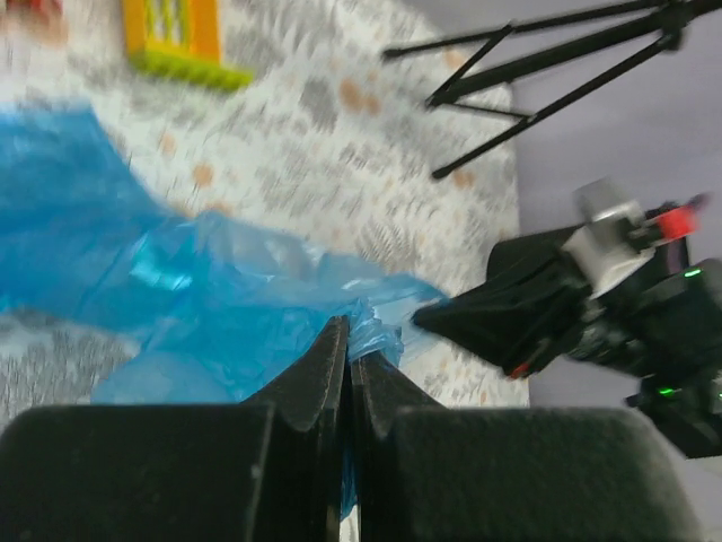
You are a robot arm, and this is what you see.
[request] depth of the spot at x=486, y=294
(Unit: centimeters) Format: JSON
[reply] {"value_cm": 35.0}
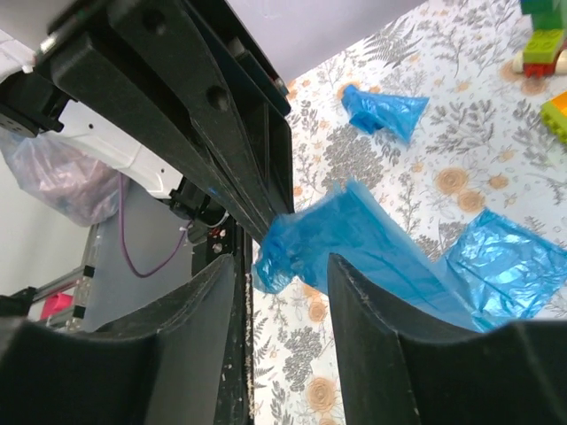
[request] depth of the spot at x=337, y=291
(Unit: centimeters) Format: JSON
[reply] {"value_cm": 12.6}
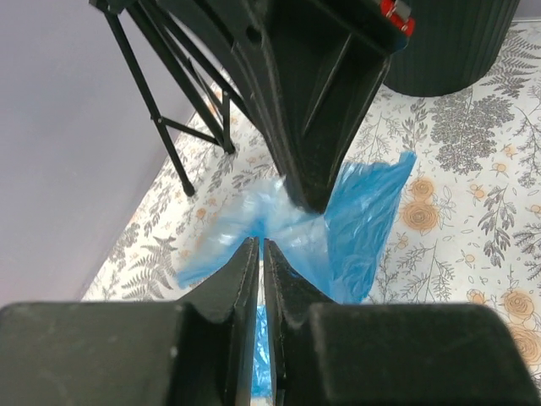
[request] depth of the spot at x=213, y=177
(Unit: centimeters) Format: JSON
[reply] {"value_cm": 59.2}
